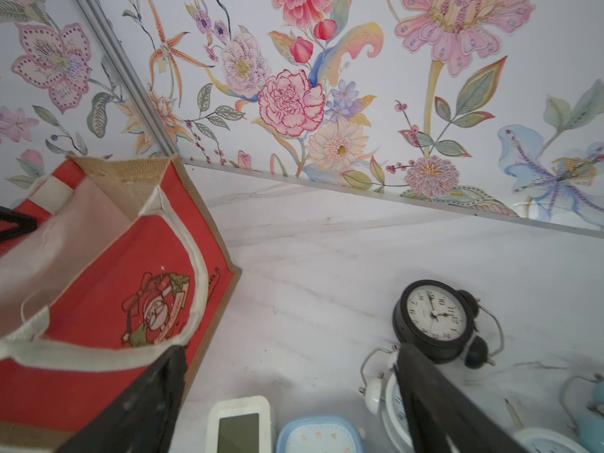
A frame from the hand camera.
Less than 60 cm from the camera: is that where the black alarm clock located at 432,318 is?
Yes.

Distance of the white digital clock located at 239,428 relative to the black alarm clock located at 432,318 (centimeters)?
25.2 cm.

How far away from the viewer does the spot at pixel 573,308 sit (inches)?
13.7 in.

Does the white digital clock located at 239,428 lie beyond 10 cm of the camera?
Yes.

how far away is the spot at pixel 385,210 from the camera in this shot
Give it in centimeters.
49.5 cm.

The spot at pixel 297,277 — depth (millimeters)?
434 mm.

